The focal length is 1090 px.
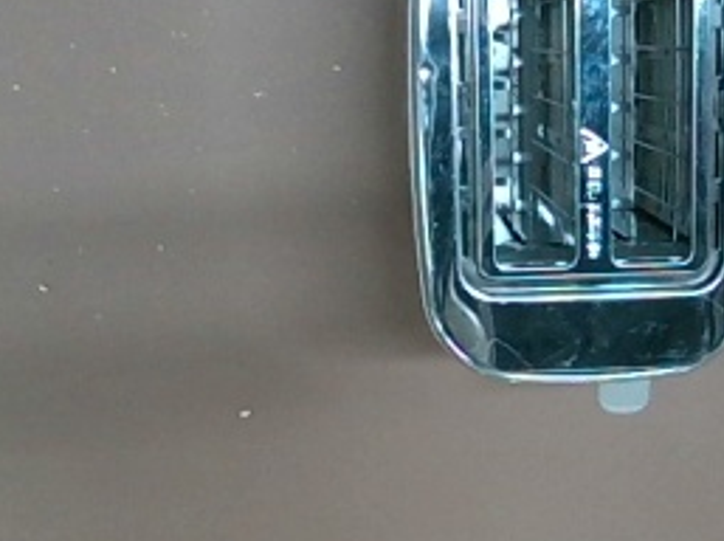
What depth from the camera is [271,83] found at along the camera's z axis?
64.4 centimetres

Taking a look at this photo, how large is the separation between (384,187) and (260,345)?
0.404 ft

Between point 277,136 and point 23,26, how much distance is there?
160mm

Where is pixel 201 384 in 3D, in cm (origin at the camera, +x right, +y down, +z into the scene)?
(-9.7, 6.9, 68.3)

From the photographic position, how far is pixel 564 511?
0.70 metres

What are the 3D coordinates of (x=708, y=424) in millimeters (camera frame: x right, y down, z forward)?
(219, 97, 682)

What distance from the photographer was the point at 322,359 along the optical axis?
0.68 m

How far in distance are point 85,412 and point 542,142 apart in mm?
346

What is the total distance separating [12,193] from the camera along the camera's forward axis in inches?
26.00

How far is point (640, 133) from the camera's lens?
1.680 feet

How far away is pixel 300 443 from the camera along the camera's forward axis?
2.262 ft

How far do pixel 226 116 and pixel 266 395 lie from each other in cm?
17.3

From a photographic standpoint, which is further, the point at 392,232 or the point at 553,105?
the point at 392,232

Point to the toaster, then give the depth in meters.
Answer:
(593, 133), 0.472 meters

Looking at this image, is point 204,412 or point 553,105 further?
point 204,412

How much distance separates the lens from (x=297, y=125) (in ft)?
2.13

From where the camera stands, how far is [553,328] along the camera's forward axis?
1.602 ft

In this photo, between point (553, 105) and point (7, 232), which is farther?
point (7, 232)
